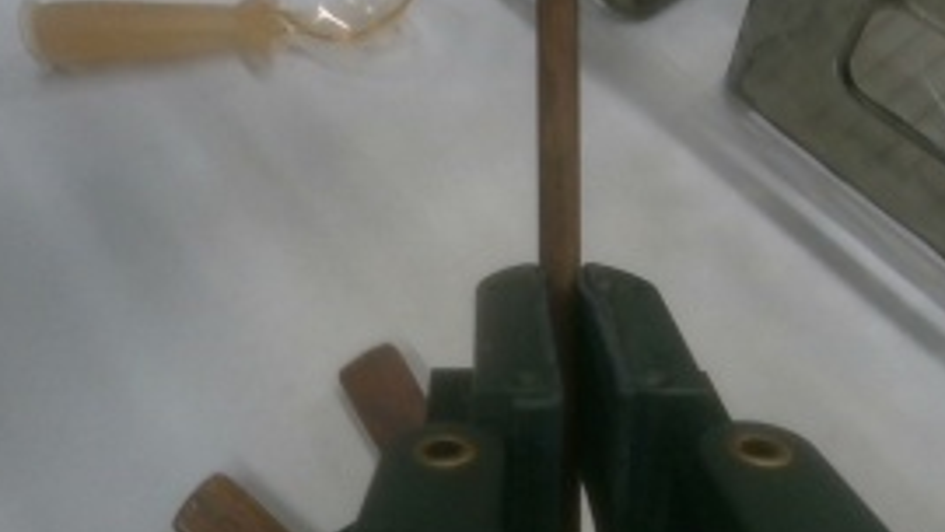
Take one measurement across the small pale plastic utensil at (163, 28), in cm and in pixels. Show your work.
Real span ~ 12.1 cm
Edges: (27, 41), (404, 7)
Span in the image = sqrt((404 - 27)**2 + (41 - 7)**2) = 379 px
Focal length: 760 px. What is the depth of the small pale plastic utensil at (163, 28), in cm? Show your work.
Depth = focal length * real span / span in the image = 760 * 12.1 / 379 = 24.3 cm
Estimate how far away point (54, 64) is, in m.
0.251
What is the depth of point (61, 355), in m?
0.205
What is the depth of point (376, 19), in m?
0.256
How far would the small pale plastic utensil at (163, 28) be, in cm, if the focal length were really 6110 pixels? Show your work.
Depth = focal length * real span / span in the image = 6110 * 12.1 / 379 = 195.1 cm
